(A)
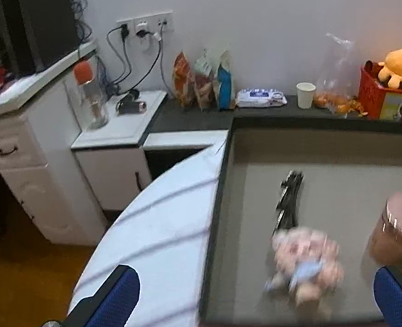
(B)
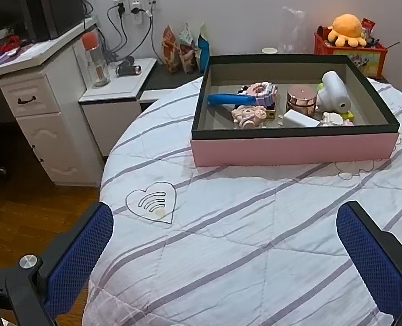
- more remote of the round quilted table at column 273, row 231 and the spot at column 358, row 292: the round quilted table at column 273, row 231
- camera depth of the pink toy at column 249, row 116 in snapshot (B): 35.1 cm
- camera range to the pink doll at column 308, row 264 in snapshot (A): 17.8 cm
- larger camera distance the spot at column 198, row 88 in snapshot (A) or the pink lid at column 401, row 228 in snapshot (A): the spot at column 198, row 88 in snapshot (A)
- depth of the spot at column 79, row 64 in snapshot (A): 91.3 cm
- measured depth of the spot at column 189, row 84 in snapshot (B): 53.4 cm
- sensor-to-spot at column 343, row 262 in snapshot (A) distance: 21.5 cm
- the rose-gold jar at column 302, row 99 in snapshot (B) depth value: 35.6 cm
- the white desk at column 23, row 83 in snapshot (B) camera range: 90.9 cm
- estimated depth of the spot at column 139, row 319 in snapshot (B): 23.3 cm
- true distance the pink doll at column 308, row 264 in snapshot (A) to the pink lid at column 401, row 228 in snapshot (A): 8.1 cm
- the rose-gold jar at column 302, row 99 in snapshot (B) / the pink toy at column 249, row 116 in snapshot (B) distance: 8.4 cm
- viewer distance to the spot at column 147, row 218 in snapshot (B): 30.9 cm
